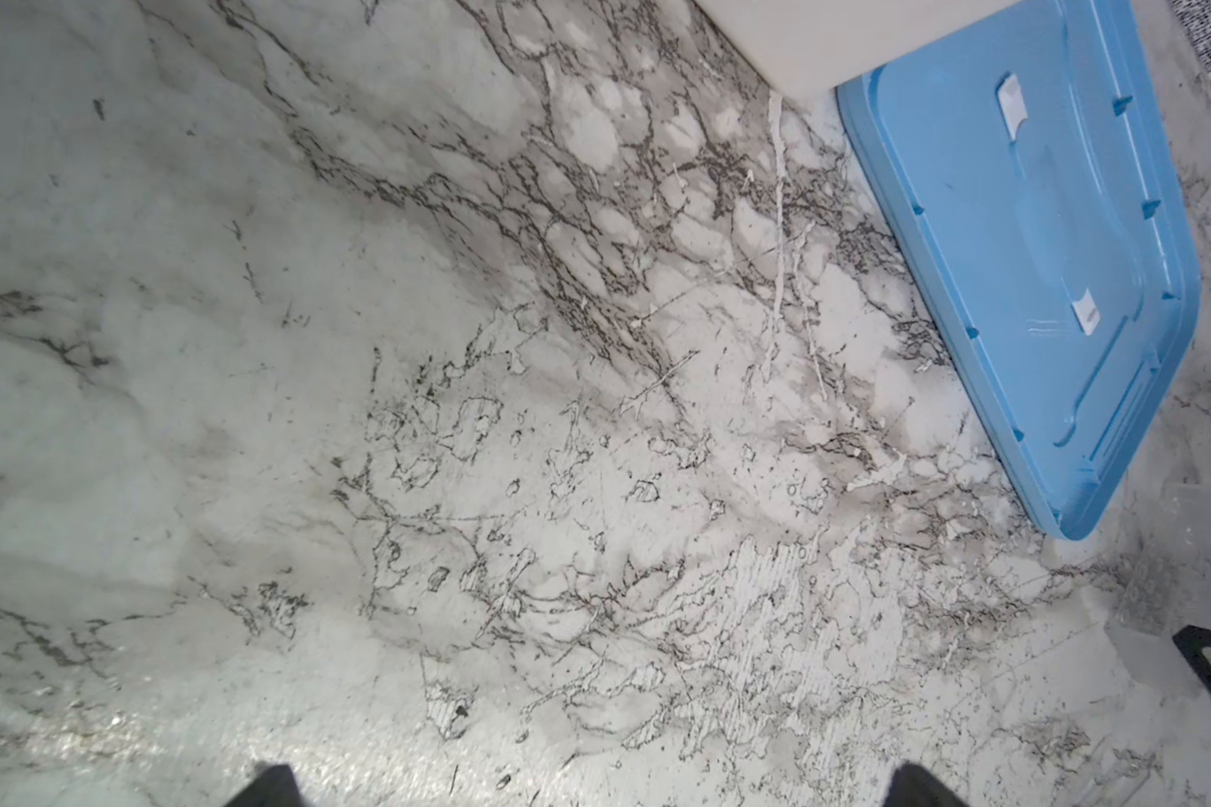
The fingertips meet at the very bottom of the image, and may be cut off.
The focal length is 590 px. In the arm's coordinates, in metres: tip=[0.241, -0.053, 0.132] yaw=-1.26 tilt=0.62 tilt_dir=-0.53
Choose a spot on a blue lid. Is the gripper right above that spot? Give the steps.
Blue lid: at (1039, 225)
Spot straight below the gripper: (410, 597)
Error right in the image ≈ 0.373 m
Error up in the image ≈ 0.167 m
Image right, in the arm's axes = (cos(yaw), sin(yaw)) = (cos(-1.26), sin(-1.26)) = (0.306, -0.952)
Image up, in the arm's axes = (-sin(yaw), cos(yaw)) = (0.952, 0.306)
Move = error right * image right + error up * image up = 0.373 * (0.306, -0.952) + 0.167 * (0.952, 0.306) = (0.273, -0.304) m
Target = tip + move = (0.241, -0.053) + (0.273, -0.304) = (0.514, -0.357) m
Distance to move = sqrt(0.273^2 + (-0.304)^2) = 0.409 m
Lined up (within 0.02 m)? 0.409 >= 0.02, so no
